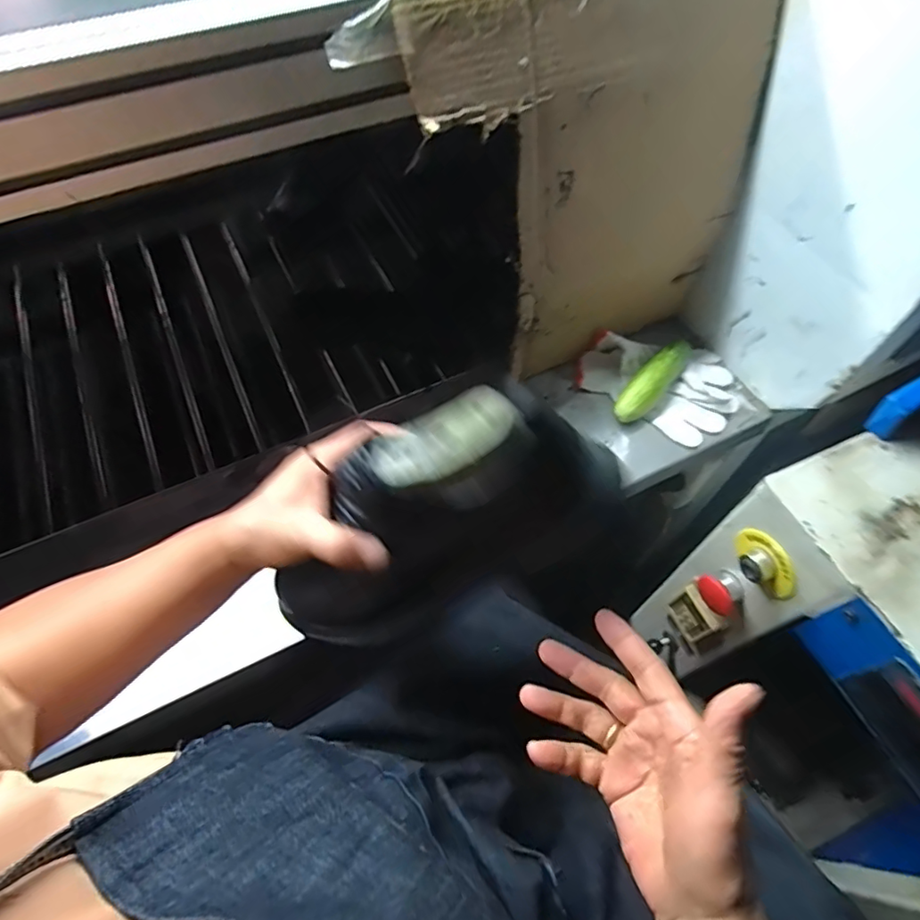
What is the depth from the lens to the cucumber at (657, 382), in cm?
65.6
